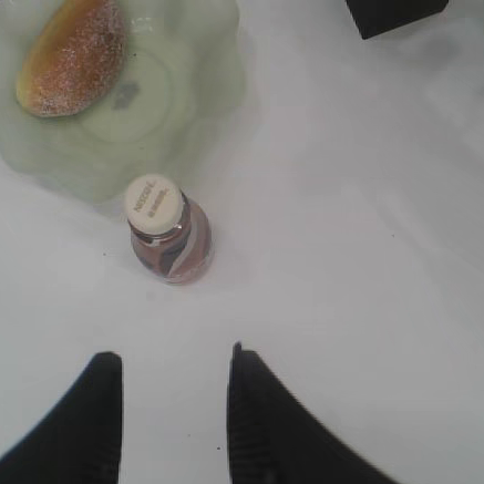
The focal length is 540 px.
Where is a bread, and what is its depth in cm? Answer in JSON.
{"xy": [73, 63], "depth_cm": 43.0}
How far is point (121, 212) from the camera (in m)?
0.466
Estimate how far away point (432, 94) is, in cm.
45.0
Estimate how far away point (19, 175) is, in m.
0.484
